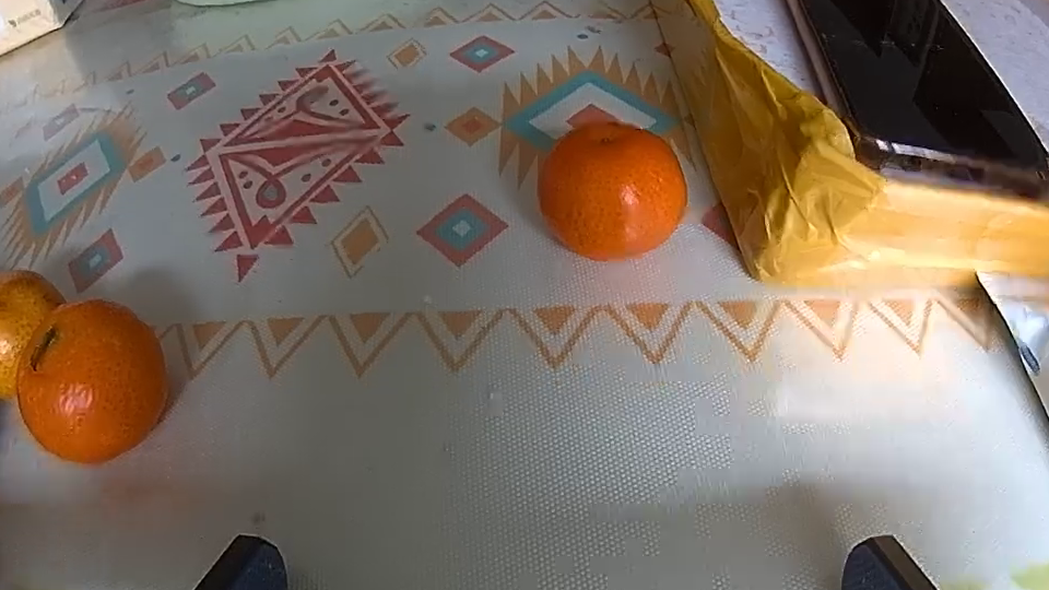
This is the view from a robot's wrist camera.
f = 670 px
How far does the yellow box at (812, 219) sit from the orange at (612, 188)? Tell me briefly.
Somewhere around 4.2 cm.
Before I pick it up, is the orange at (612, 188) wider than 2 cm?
yep
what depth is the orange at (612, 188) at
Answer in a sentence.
It's roughly 13.9 cm from the lens.
